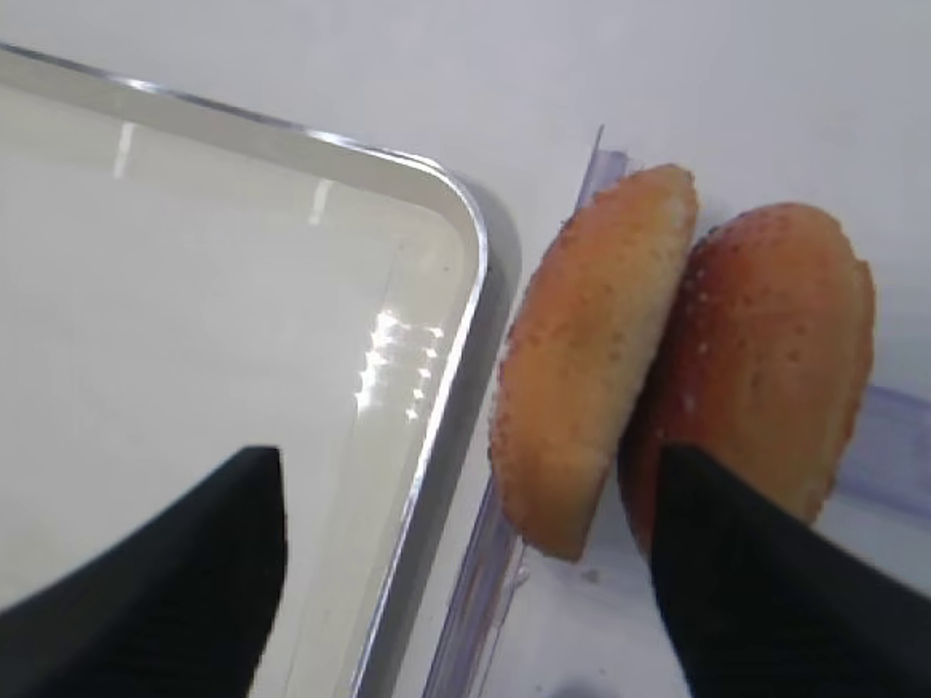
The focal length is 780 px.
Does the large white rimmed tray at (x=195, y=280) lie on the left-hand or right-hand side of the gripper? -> left
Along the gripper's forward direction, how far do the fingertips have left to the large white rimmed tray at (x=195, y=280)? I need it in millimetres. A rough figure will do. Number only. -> 151
